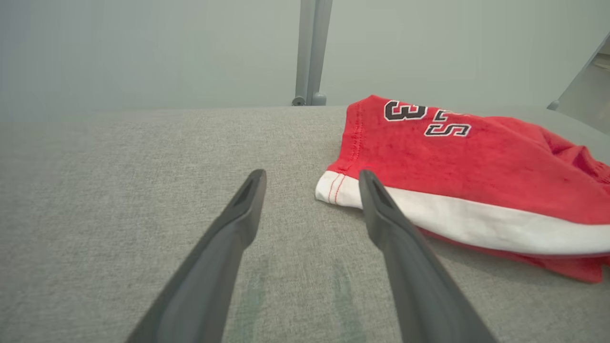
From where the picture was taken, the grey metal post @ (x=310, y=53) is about 22 inches away.
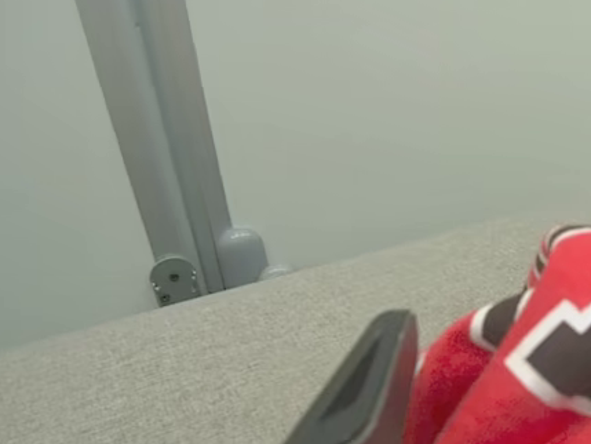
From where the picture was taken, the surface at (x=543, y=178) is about 29 inches away.
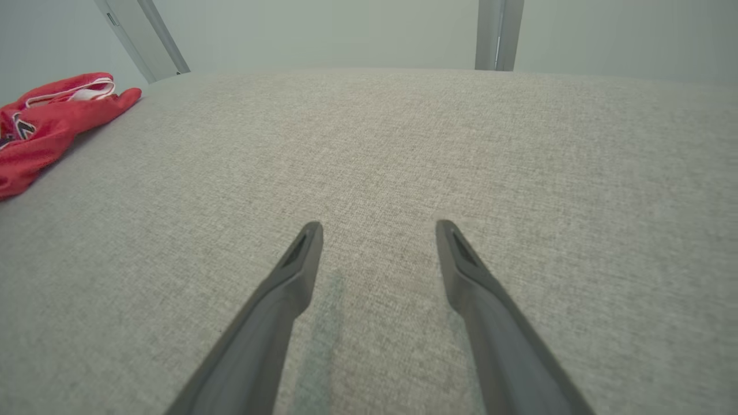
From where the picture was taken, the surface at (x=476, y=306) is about 3 inches away.
